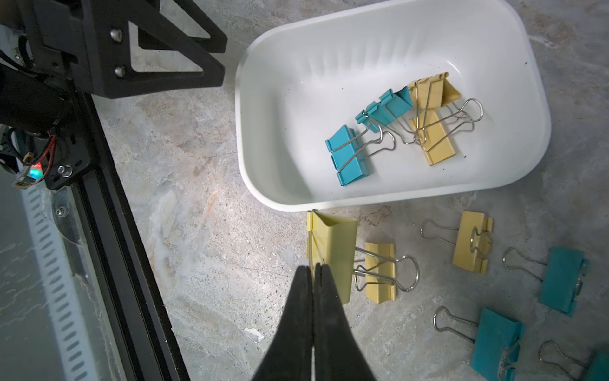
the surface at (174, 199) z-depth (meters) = 0.266
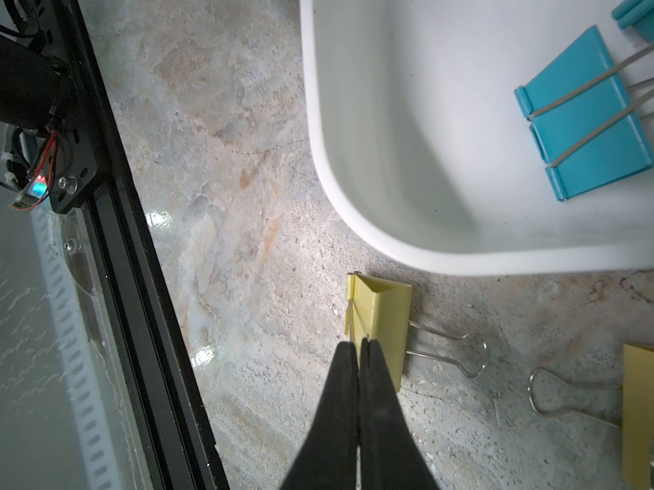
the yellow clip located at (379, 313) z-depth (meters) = 0.120
